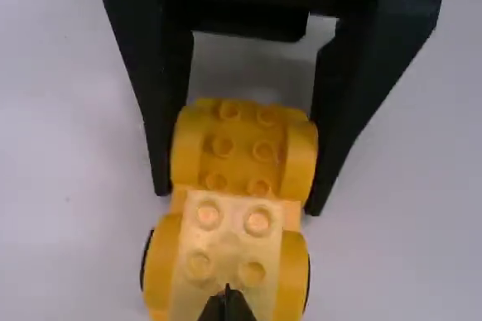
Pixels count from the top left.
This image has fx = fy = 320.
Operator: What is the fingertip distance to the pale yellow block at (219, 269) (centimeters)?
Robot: approx 1.3 cm
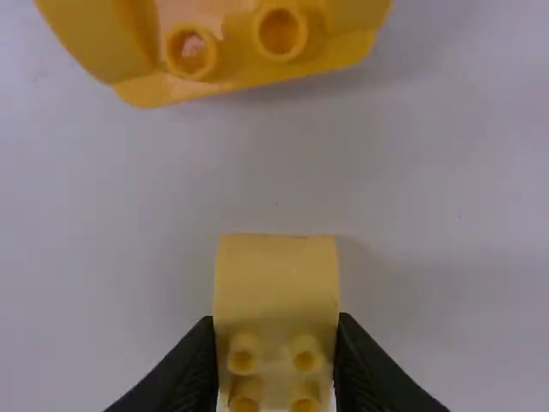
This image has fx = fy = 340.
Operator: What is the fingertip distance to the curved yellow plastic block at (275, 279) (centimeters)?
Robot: approx 2.1 cm
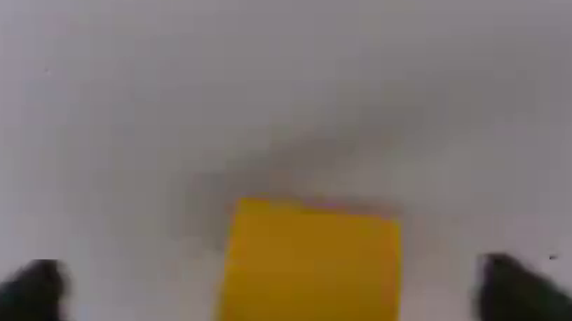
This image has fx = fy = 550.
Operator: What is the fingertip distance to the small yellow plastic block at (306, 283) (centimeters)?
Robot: approx 0.6 cm
